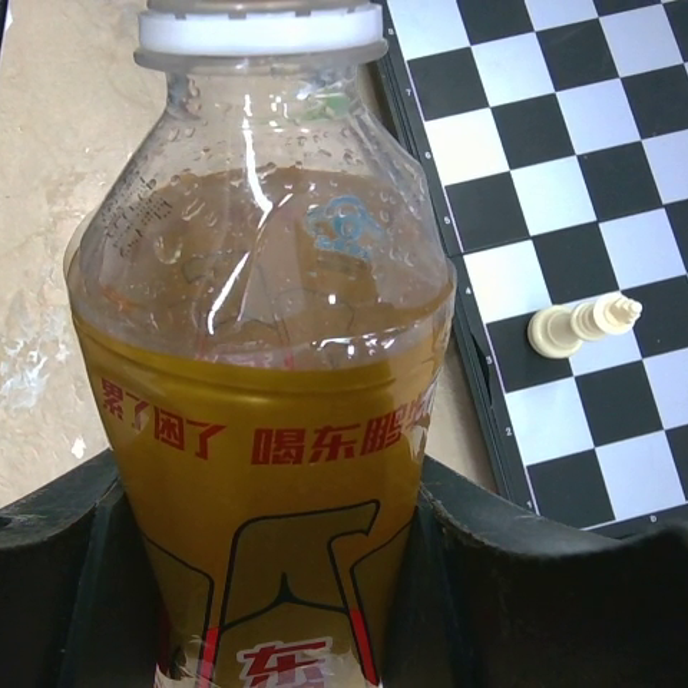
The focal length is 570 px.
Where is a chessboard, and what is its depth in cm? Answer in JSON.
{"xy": [558, 121], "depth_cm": 28.7}
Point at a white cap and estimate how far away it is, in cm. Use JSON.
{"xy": [201, 35], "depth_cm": 5.9}
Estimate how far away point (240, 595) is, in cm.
8.4
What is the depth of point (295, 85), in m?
0.066
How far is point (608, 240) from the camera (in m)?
0.280
